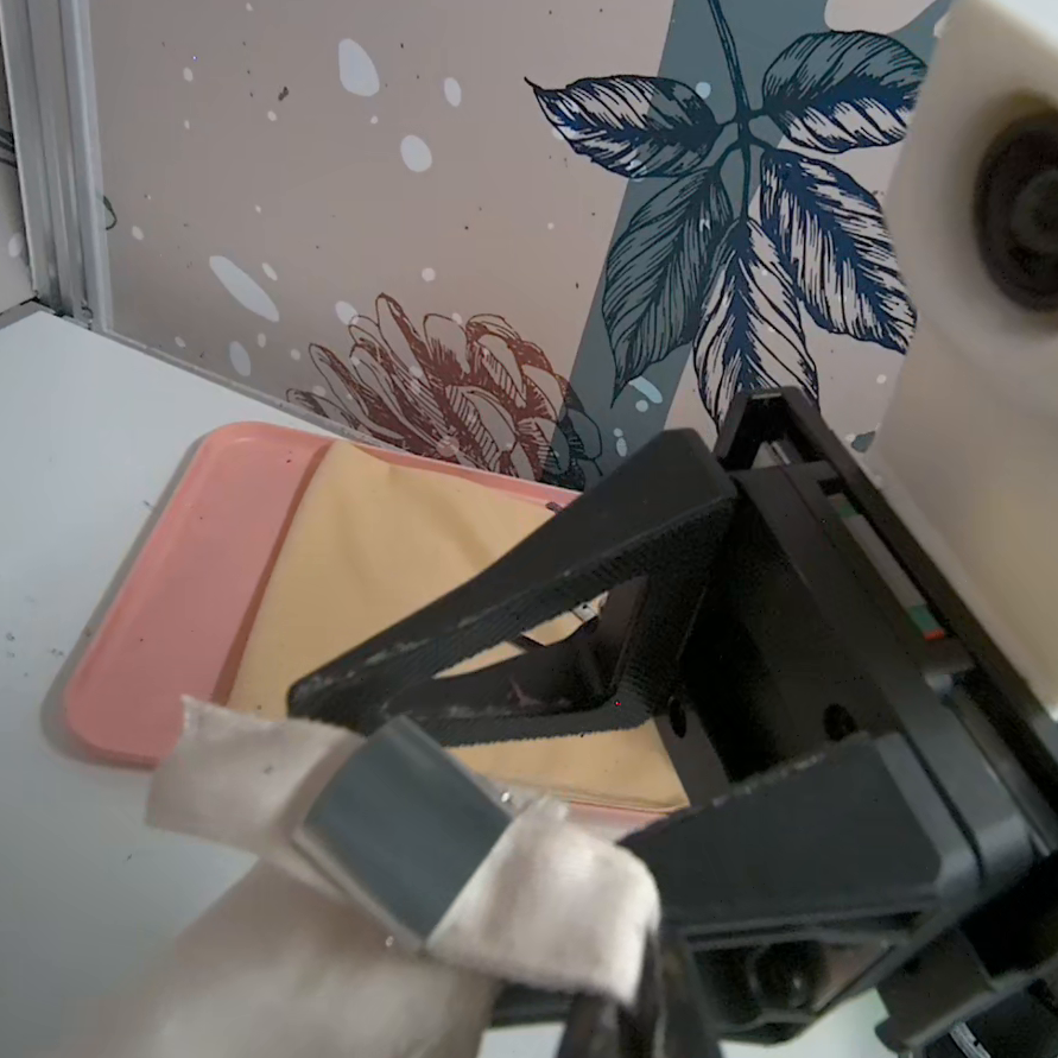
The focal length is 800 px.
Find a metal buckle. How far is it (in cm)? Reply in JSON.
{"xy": [404, 844], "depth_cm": 9.6}
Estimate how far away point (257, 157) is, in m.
0.603
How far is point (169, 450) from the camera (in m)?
0.562
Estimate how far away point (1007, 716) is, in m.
0.119
